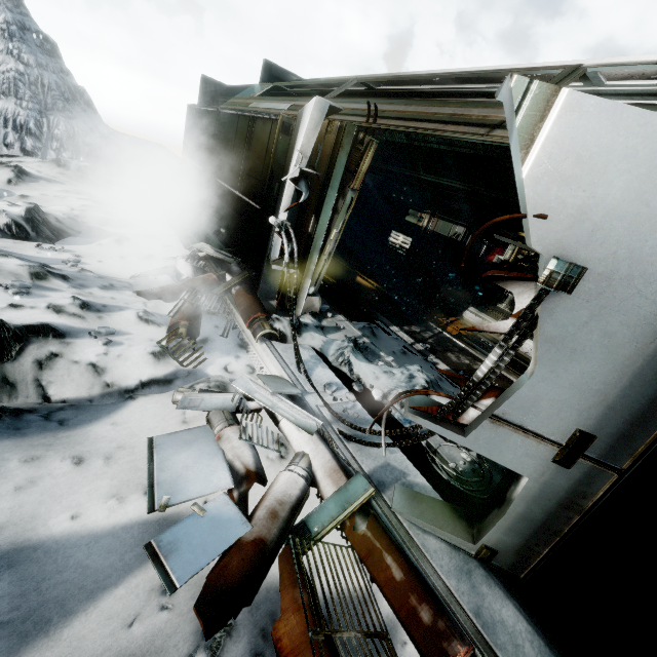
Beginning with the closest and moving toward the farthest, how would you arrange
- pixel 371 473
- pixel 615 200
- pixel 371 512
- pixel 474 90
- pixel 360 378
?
pixel 615 200, pixel 371 512, pixel 371 473, pixel 360 378, pixel 474 90

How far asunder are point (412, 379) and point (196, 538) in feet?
9.09

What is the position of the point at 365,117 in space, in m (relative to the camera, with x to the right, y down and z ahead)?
(0.47, -2.67, 4.15)

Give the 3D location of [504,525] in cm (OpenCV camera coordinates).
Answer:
(118, 132, 221)

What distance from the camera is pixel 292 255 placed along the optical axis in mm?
5152

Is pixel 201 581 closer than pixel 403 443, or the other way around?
pixel 201 581

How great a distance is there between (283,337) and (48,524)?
2745 millimetres

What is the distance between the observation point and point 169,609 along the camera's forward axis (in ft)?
6.00

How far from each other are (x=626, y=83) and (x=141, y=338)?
5.47 metres

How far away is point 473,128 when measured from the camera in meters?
2.96

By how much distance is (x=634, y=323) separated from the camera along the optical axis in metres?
1.62

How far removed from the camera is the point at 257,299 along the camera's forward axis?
4.80 m

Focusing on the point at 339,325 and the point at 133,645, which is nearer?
the point at 133,645

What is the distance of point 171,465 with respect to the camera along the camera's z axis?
8.00 ft

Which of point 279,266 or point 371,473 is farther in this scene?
point 279,266

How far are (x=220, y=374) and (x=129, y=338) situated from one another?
42.5 inches

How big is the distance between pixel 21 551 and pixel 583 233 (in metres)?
3.52

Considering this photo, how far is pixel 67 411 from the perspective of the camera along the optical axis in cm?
294

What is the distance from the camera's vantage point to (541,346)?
1784mm

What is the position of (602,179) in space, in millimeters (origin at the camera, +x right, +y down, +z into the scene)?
(1237, -675, 1485)

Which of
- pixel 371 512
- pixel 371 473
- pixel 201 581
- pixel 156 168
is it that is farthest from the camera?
pixel 156 168

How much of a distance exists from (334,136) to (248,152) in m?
2.67

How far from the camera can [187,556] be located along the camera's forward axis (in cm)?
189
